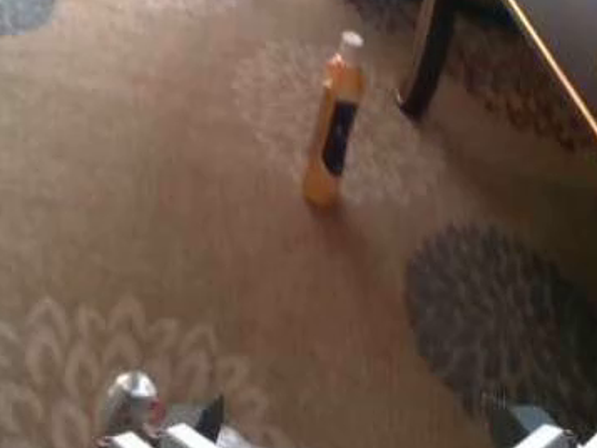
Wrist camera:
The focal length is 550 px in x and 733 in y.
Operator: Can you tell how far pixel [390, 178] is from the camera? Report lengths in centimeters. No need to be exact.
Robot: Around 98 cm.
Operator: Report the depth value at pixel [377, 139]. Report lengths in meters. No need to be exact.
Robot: Around 1.06 m.
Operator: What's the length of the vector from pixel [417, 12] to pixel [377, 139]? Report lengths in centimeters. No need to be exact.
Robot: Around 59 cm.
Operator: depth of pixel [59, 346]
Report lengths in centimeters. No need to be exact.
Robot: Around 63 cm.
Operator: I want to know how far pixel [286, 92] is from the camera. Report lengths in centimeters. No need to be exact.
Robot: Around 109 cm.
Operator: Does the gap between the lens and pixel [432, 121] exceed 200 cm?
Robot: No.
